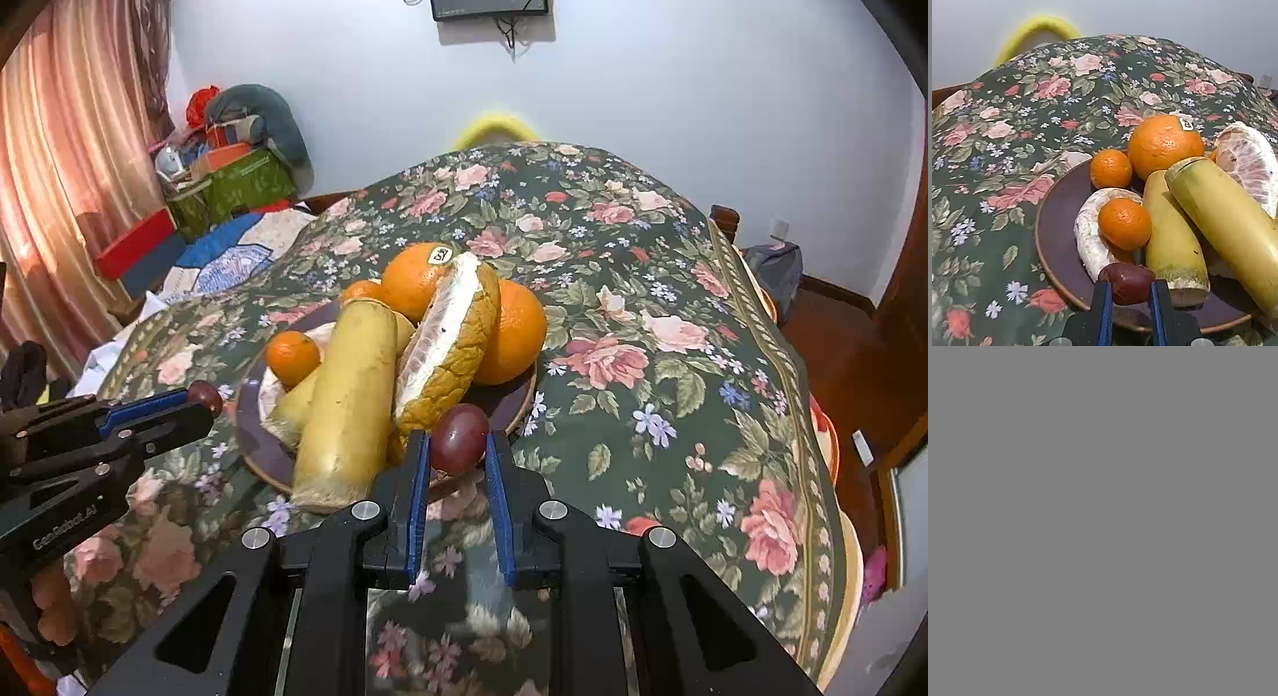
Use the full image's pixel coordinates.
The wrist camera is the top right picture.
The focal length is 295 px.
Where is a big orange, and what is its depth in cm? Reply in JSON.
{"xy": [1165, 146], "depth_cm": 22.8}
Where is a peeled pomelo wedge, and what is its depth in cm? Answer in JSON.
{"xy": [1250, 167], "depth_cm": 19.1}
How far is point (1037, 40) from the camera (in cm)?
110.0
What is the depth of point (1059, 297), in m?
0.17
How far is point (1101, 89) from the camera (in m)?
0.42
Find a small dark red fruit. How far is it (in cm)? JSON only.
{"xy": [1127, 281], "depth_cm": 12.1}
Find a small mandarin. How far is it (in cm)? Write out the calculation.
Position in the image: (1124, 224)
Endpoints: (1116, 198), (1133, 251)
Span in the image = √((1133 − 1116)² + (251 − 198)²) = 56 px
Actual span ≈ 3.3 cm
Depth = focal length × actual span / span in the image = 295 × 3.3 / 56 = 17.4 cm
